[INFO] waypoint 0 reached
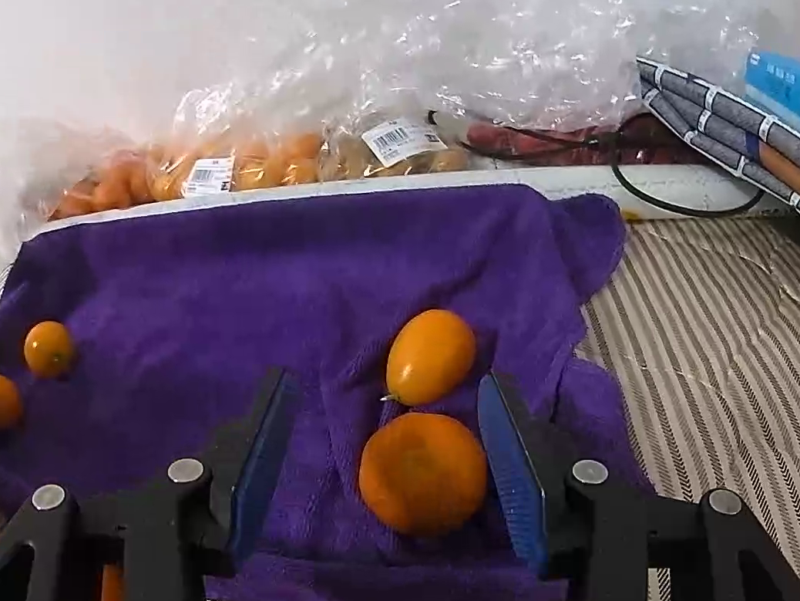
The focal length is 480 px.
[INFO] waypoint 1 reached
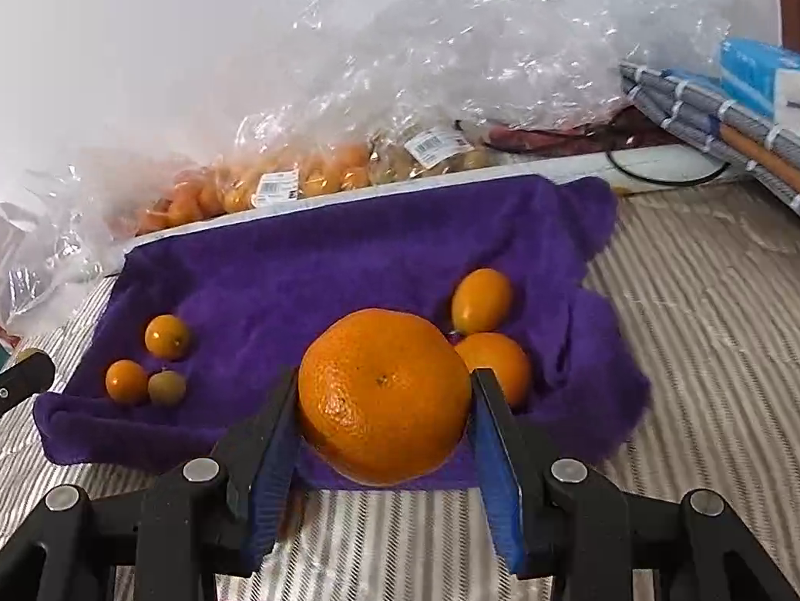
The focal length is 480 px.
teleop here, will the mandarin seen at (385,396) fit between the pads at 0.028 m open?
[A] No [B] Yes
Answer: A
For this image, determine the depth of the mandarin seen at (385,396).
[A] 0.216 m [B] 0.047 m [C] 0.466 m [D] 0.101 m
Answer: D
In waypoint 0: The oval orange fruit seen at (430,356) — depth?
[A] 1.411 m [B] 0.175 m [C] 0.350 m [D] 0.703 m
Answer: B
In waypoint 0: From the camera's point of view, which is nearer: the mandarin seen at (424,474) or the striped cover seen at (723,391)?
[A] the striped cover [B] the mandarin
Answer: B
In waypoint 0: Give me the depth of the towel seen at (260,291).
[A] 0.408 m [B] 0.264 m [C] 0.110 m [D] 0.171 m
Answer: B
